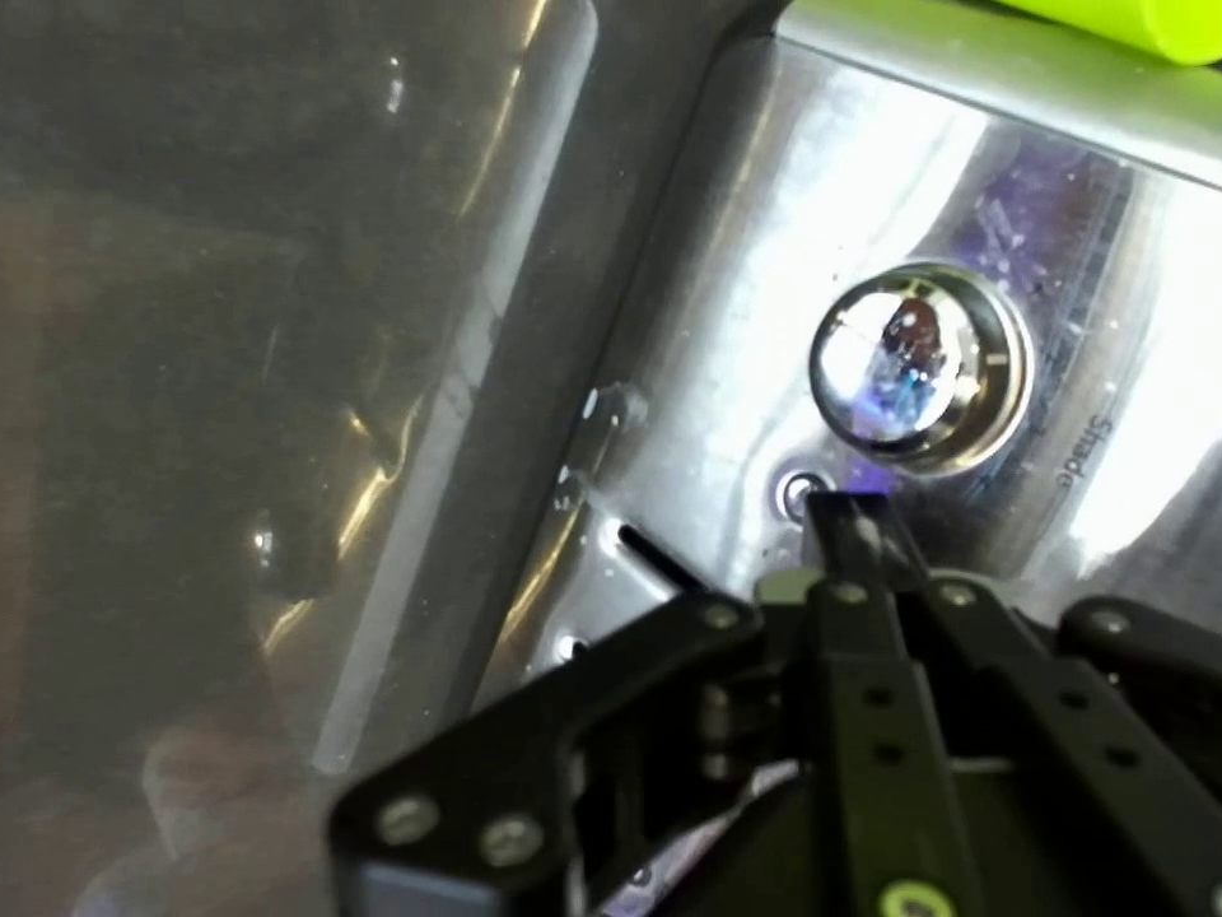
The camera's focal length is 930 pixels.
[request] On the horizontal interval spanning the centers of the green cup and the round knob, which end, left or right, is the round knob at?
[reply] Left
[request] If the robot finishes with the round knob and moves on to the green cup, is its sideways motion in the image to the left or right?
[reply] Right
